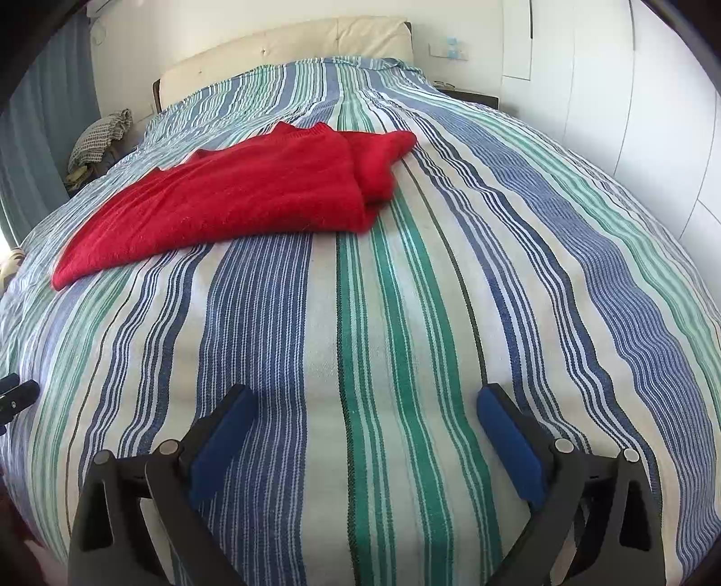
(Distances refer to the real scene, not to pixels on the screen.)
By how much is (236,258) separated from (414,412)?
12.0 cm

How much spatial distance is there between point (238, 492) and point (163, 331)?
84 mm

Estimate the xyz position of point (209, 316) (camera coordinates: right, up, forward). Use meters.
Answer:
(-0.072, -0.002, 0.116)

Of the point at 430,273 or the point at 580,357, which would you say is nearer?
the point at 580,357

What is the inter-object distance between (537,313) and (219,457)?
13.2cm

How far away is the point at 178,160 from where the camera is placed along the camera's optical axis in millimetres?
364

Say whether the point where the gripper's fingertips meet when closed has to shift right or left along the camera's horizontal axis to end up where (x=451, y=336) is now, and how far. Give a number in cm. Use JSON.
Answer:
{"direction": "right", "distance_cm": 3.2}

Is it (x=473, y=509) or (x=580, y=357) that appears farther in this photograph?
(x=580, y=357)

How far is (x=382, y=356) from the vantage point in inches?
3.92

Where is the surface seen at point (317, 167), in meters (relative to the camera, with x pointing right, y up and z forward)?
(-0.036, 0.111, 0.192)

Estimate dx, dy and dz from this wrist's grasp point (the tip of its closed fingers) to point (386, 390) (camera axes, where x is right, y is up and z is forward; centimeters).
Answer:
(0.7, 1.0, -3.7)

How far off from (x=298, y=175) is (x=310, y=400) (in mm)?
161

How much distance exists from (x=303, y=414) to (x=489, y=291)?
0.092m

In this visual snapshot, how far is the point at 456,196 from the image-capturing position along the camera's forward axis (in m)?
0.172

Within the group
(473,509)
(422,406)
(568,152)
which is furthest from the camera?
(568,152)

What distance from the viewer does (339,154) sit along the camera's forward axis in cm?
20.8

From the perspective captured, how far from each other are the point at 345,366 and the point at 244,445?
0.152 ft

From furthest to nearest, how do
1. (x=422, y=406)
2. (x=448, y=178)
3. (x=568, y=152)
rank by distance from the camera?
1. (x=568, y=152)
2. (x=448, y=178)
3. (x=422, y=406)

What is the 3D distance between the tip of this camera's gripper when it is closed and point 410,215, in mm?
104

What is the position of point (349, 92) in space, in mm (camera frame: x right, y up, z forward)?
(-51, 800, 784)

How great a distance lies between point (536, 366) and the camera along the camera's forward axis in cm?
8.9

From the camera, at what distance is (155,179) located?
0.836ft

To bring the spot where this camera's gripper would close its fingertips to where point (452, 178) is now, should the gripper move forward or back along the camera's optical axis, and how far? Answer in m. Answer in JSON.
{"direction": "forward", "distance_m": 0.062}

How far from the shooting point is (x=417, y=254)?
13.5 cm

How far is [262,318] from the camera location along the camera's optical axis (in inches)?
4.53

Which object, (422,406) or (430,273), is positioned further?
(430,273)

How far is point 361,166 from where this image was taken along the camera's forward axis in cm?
19.7
